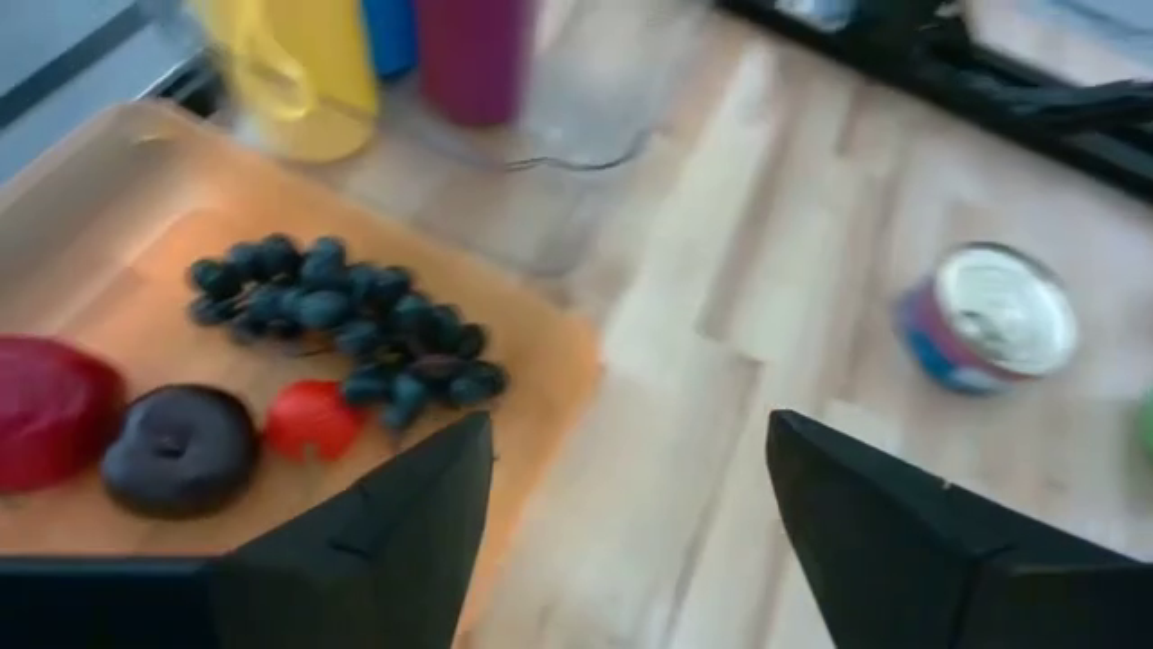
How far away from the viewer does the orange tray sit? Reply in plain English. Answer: Roughly 302 mm from the viewpoint.
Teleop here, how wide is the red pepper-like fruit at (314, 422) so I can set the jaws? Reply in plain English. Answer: Maybe 38 mm.
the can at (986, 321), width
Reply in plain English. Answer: 92 mm wide.
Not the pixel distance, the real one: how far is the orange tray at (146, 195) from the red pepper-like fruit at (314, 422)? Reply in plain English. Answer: ~166 mm
